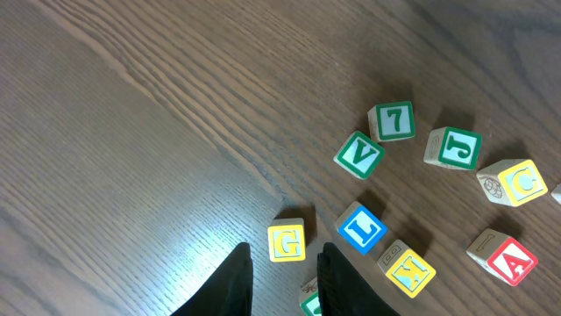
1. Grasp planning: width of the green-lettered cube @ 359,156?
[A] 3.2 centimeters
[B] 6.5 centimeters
[A] 3.2 centimeters
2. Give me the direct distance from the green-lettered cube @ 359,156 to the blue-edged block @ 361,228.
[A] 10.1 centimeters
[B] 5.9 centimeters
[B] 5.9 centimeters
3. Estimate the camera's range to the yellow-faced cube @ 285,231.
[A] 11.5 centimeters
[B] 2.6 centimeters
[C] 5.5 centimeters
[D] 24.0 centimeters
[D] 24.0 centimeters
